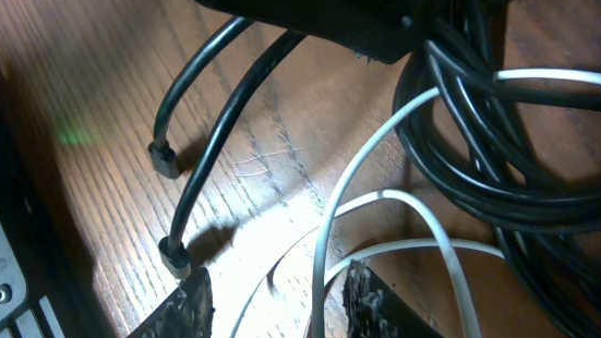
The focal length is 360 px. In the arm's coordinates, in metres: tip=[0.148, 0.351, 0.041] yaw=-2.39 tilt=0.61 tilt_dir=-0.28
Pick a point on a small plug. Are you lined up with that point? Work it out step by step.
Small plug: at (163, 156)
Where the gripper would land if it went straight down: (313, 270)
Error right in the picture ≈ -0.062 m
Error up in the picture ≈ 0.047 m
Picture right, in the arm's axes = (cos(yaw), sin(yaw)) = (cos(-2.39), sin(-2.39)) = (-0.731, -0.683)
Picture up, in the arm's axes = (-sin(yaw), cos(yaw)) = (0.683, -0.731)
Move = error right · picture right + error up · picture up = -0.062 · (-0.731, -0.683) + 0.047 · (0.683, -0.731) = (0.077, 0.008) m
Target = tip + move = (0.148, 0.351) + (0.077, 0.008) = (0.225, 0.359) m
Length of the move = √(0.077² + 0.008²) = 0.077 m
Lined up (within 0.02 m)? 0.077 ≥ 0.02, so no
